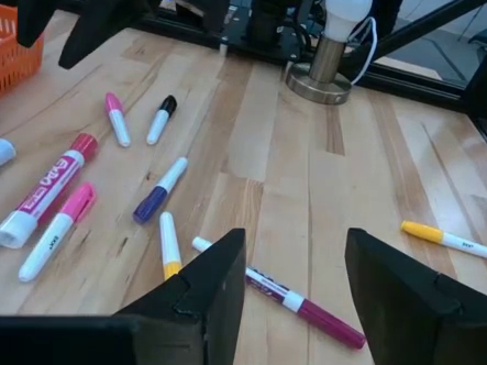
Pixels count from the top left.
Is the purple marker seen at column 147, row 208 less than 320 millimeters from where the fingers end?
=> yes
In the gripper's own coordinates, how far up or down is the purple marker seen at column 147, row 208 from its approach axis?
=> down: 55 millimeters
